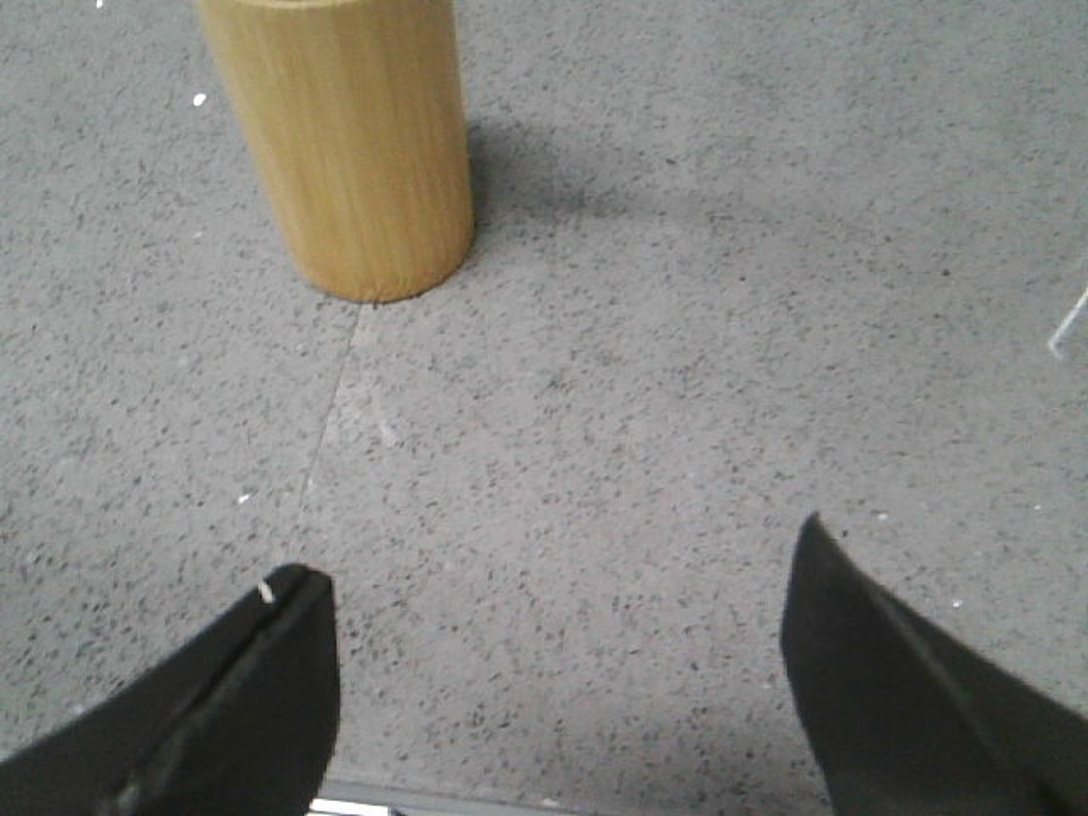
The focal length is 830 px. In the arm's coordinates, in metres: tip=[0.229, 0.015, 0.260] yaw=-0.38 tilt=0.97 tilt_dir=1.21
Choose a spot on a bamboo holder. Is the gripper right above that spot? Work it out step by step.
Bamboo holder: at (342, 85)
Spot straight below the gripper: (578, 805)
Error right in the image ≈ -0.064 m
Error up in the image ≈ 0.183 m
Image right, in the arm's axes = (cos(yaw), sin(yaw)) = (cos(-0.38), sin(-0.38)) = (0.929, -0.371)
Image up, in the arm's axes = (-sin(yaw), cos(yaw)) = (0.371, 0.929)
Move = error right · image right + error up · image up = -0.064 · (0.929, -0.371) + 0.183 · (0.371, 0.929) = (0.008, 0.194) m
New position = tip + move = (0.229, 0.015) + (0.008, 0.194) = (0.237, 0.209) m
Length of the move = √(0.008² + 0.194²) = 0.194 m
Lined up (within 0.02 m)? 0.194 ≥ 0.02, so no
